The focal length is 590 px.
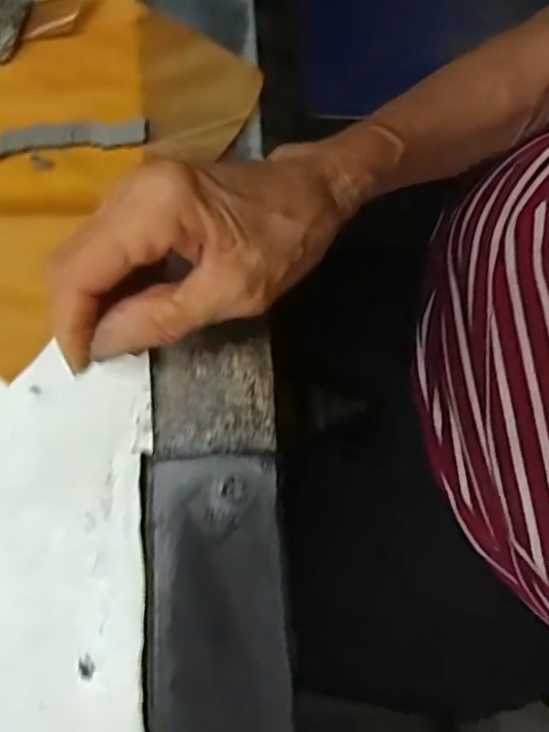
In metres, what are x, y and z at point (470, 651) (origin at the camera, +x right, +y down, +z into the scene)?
(0.122, 0.177, 0.403)

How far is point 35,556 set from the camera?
0.843 feet

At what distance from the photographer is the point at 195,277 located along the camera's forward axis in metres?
0.192

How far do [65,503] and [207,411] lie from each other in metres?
0.073

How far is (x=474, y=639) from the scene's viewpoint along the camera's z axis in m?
0.404

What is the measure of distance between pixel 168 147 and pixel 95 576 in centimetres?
20.1

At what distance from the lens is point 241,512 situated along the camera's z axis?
25.9 centimetres

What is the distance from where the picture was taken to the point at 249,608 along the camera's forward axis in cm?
25.7

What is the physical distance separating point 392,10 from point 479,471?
937mm

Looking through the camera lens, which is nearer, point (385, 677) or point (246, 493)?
point (246, 493)

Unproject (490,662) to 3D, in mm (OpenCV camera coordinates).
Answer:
(133, 182, 400)

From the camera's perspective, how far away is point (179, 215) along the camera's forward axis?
0.178m

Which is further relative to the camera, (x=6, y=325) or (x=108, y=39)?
(x=108, y=39)

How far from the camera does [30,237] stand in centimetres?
26.4

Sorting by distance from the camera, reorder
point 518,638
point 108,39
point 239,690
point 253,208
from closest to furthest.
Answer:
point 253,208, point 239,690, point 108,39, point 518,638

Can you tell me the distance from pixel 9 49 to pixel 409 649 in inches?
17.00

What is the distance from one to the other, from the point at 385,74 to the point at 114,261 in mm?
1059

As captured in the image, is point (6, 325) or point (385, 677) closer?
point (6, 325)

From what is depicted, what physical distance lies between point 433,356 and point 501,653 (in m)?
0.197

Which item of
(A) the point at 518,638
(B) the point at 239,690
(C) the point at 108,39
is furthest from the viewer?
(A) the point at 518,638

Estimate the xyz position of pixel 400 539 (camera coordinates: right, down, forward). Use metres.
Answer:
(0.085, 0.116, 0.425)

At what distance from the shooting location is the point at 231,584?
25.8 cm

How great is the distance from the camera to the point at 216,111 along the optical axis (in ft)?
0.918
